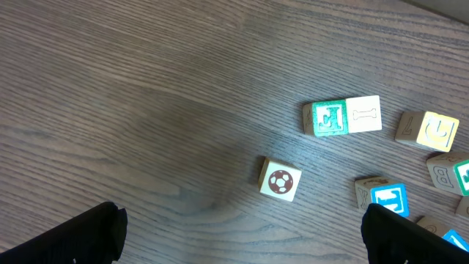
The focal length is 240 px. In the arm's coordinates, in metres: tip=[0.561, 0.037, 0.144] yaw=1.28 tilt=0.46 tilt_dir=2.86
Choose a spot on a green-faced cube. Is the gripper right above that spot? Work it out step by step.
Green-faced cube: at (448, 166)
Spot straight below the gripper: (233, 166)
Error right in the picture ≈ 0.195 m
Error up in the picture ≈ 0.007 m
Picture right, in the arm's axes = (cos(yaw), sin(yaw)) = (cos(1.28), sin(1.28)) = (0.287, 0.958)
Picture up, in the arm's axes = (-sin(yaw), cos(yaw)) = (-0.958, 0.287)
Move = error right * picture right + error up * picture up = 0.195 * (0.287, 0.958) + 0.007 * (-0.958, 0.287) = (0.049, 0.189) m
New position = tip + move = (0.561, 0.037) + (0.049, 0.189) = (0.610, 0.226) m
Distance to move = sqrt(0.049^2 + 0.189^2) = 0.195 m
Lined up (within 0.02 m)? 0.195 >= 0.02, so no
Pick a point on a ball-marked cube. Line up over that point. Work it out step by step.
Ball-marked cube: at (279, 179)
Spot straight below the gripper: (233, 166)
Error right in the picture ≈ 0.041 m
Error up in the picture ≈ -0.007 m
Picture right, in the arm's axes = (cos(yaw), sin(yaw)) = (cos(1.28), sin(1.28)) = (0.287, 0.958)
Picture up, in the arm's axes = (-sin(yaw), cos(yaw)) = (-0.958, 0.287)
Move = error right * picture right + error up * picture up = 0.041 * (0.287, 0.958) + (-0.007) * (-0.958, 0.287) = (0.018, 0.037) m
New position = tip + move = (0.561, 0.037) + (0.018, 0.037) = (0.579, 0.074) m
Distance to move = sqrt(0.018^2 + 0.037^2) = 0.041 m
Lined up to begin with (within 0.02 m)? 0.041 >= 0.02, so no
